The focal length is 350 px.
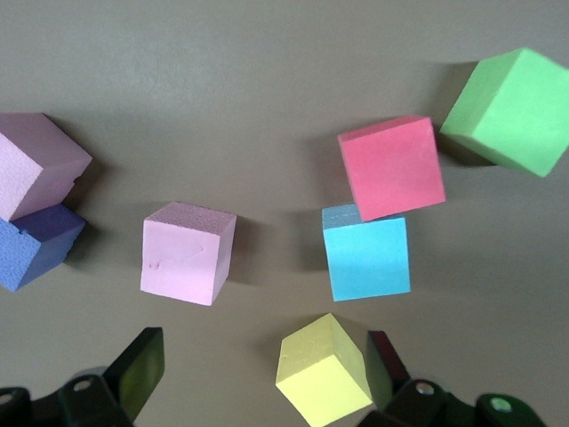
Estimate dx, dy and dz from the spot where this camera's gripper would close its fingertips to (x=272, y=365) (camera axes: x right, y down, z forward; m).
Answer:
(-0.005, 0.095, 0.201)

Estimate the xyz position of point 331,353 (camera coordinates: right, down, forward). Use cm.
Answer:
(3.6, 11.3, 28.4)

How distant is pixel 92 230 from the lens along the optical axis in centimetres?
33.7

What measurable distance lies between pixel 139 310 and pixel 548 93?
39.2cm

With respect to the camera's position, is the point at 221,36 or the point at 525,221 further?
the point at 525,221

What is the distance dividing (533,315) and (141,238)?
38.2cm

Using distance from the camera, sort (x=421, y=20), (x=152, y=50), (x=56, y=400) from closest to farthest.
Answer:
(x=56, y=400)
(x=421, y=20)
(x=152, y=50)

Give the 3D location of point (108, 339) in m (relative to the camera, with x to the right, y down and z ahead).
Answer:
(-0.196, 0.133, 0.374)

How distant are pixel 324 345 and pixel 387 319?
0.08 meters

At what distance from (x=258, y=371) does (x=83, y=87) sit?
32.3 cm

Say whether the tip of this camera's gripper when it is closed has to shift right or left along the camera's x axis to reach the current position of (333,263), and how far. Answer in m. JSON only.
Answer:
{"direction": "right", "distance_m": 0.046}

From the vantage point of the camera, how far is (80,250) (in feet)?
1.13

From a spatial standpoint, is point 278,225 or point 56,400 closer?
point 56,400

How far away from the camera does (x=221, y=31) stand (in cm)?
27.5

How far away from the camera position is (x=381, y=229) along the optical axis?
0.823ft

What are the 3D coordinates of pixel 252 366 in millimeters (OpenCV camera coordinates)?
(-37, 160, 368)

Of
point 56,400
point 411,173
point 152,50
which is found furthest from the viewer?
point 152,50

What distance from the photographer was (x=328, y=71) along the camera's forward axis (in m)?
0.28

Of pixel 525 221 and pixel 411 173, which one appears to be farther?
pixel 525 221

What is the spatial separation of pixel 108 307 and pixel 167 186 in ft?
0.50

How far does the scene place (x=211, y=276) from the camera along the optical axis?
272 mm

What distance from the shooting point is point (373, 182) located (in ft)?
0.79

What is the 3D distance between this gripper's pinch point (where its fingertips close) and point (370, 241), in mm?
123

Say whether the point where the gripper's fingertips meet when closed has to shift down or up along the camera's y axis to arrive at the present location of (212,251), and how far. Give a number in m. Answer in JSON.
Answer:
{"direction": "up", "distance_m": 0.036}

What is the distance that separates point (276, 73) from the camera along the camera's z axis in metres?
0.28

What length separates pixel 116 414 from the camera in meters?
0.09

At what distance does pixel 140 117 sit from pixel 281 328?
0.789 ft
